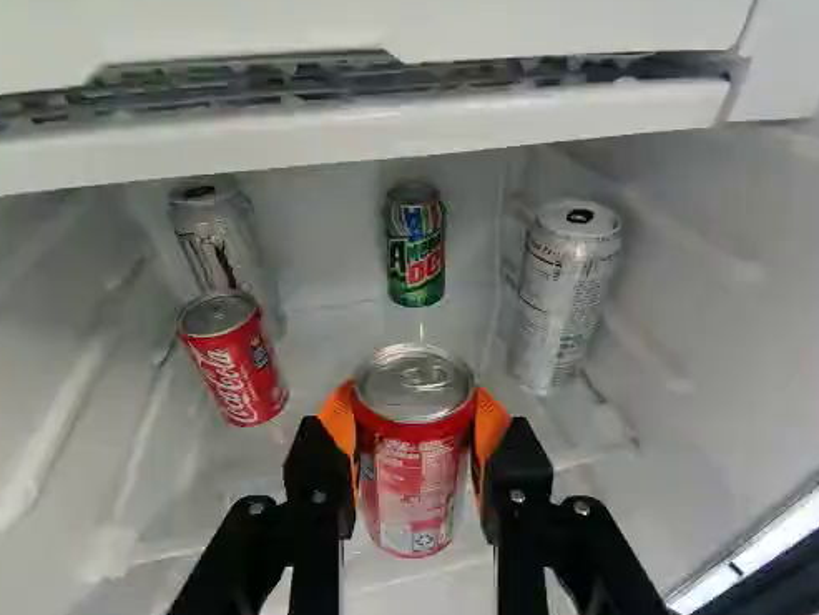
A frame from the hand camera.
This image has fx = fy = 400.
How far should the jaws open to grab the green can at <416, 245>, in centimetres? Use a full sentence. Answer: In reality, the green can at <416, 245> is 6.1 centimetres wide.
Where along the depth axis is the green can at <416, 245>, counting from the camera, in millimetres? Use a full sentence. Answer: The green can at <416, 245> is at a depth of 420 millimetres.
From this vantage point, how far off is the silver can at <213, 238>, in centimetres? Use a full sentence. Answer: From the lens, the silver can at <213, 238> is about 32.8 centimetres away.
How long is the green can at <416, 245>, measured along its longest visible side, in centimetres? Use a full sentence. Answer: Tip to tip, the green can at <416, 245> measures about 13.5 centimetres.
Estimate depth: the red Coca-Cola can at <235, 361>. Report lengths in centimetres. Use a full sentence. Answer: The z-distance from the camera to the red Coca-Cola can at <235, 361> is 29.2 centimetres.
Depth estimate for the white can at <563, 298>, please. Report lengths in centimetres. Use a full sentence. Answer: The estimated depth of the white can at <563, 298> from the camera is 29.2 centimetres.
